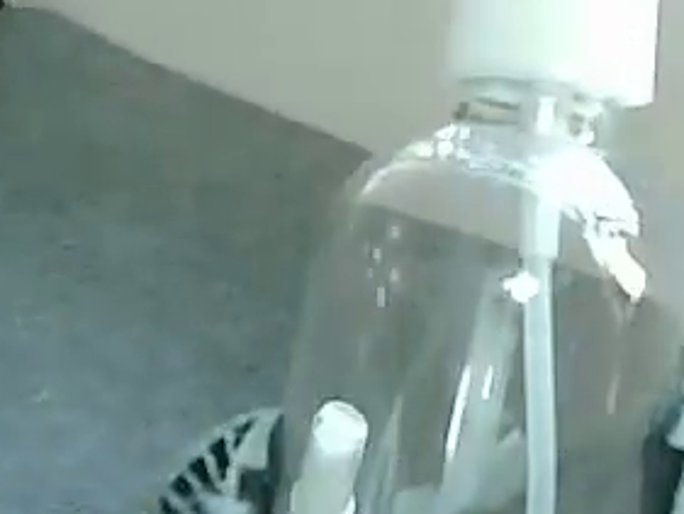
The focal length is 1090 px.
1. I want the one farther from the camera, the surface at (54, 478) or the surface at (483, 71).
the surface at (54, 478)
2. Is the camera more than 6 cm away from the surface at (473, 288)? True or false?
true
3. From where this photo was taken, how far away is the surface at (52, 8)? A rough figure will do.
73 cm
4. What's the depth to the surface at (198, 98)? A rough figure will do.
65 cm
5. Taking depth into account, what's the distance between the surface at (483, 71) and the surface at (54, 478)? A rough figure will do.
36 cm
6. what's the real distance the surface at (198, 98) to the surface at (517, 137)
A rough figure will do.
56 cm
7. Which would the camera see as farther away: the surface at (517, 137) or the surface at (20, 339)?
the surface at (20, 339)
